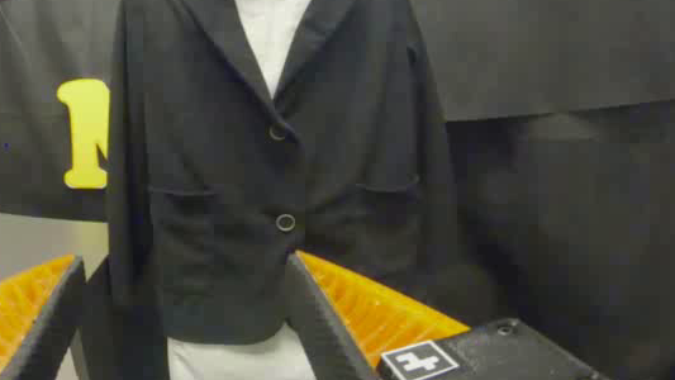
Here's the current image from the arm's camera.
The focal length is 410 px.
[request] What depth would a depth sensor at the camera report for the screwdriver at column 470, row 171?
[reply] no screwdriver in this image
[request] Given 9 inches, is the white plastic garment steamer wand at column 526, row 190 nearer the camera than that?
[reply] not found
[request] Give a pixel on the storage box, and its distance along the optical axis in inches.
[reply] not in the image
